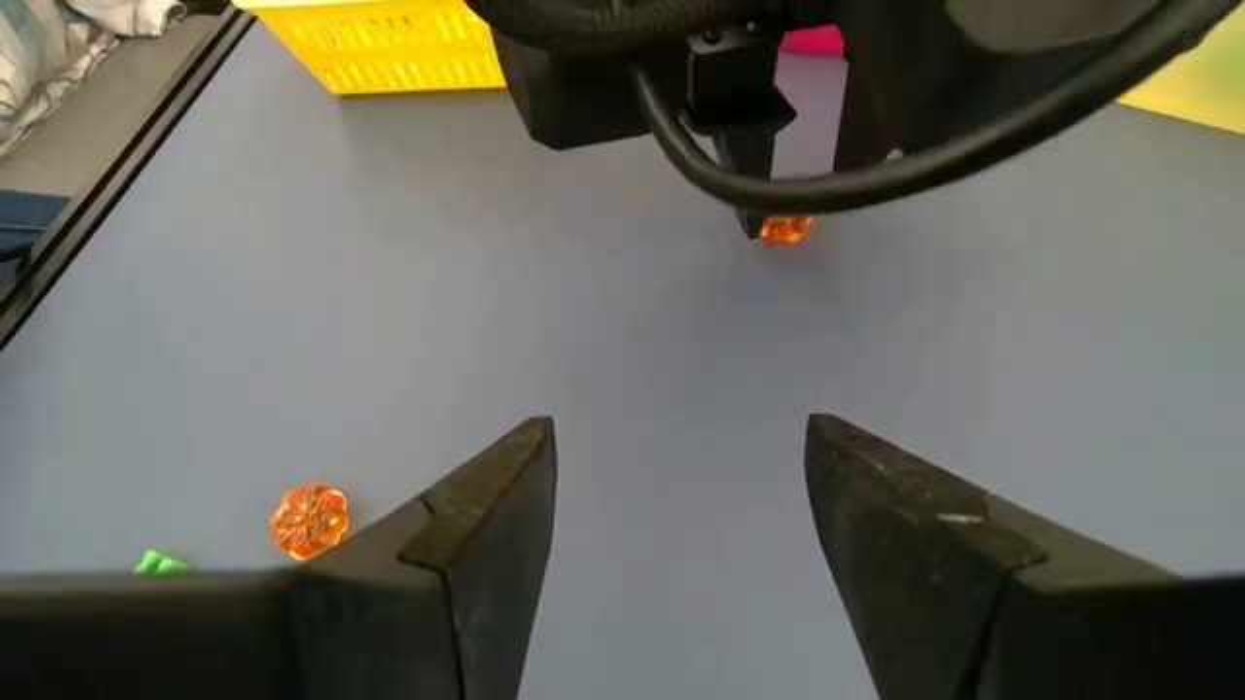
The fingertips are 10 centimetres off the tabletop.
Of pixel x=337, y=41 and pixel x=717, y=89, pixel x=717, y=89 is higher.
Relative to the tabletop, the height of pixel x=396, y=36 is 4 centimetres.
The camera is 20 centimetres above the tabletop.
